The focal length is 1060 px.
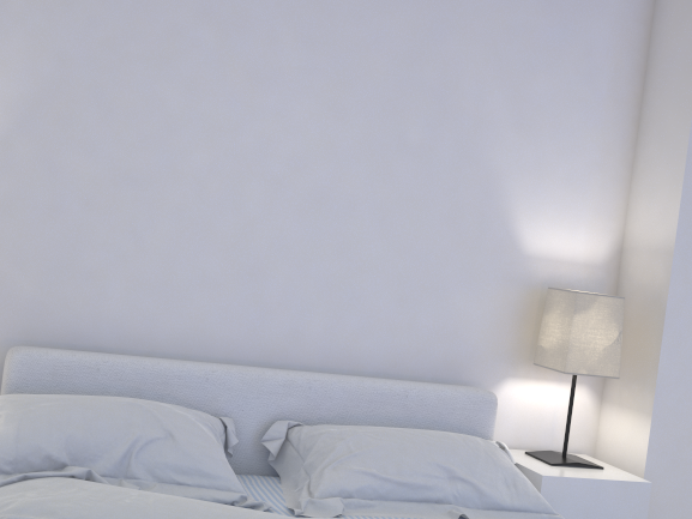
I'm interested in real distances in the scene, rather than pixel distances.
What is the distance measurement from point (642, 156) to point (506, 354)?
860mm

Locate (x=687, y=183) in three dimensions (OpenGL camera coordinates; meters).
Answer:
(1.14, 0.25, -3.59)

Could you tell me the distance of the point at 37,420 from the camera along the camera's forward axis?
109 inches

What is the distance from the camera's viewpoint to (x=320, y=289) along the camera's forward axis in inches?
138

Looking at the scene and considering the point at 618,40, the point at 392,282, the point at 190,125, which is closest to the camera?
the point at 190,125

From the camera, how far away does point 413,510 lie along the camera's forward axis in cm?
304

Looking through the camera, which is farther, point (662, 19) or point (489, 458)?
point (662, 19)

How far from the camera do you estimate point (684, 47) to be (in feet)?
12.0

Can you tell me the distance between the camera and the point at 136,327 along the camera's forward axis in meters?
3.31

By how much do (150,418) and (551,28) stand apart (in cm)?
195

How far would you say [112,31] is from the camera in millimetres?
3243

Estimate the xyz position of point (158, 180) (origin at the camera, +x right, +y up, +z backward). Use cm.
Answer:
(-59, 25, -331)

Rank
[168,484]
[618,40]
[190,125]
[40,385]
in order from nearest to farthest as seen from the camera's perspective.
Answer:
[168,484] < [40,385] < [190,125] < [618,40]

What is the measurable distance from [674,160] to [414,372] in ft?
3.74

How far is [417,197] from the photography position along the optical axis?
360 centimetres

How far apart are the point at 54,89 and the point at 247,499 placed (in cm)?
136

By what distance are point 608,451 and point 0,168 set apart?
2279 millimetres

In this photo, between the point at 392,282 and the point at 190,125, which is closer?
the point at 190,125

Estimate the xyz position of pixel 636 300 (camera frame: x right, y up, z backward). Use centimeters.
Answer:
(102, -14, -375)

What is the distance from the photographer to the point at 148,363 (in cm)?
317

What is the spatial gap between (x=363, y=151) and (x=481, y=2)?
0.66 metres

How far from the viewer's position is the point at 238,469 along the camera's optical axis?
327 centimetres

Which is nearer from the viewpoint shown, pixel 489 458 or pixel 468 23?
pixel 489 458
